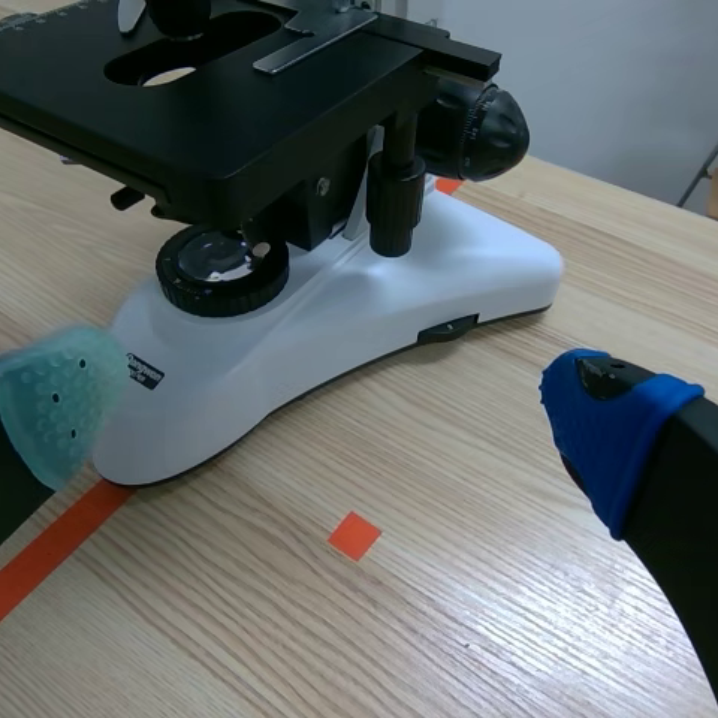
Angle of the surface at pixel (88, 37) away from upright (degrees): 89
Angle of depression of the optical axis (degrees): 49
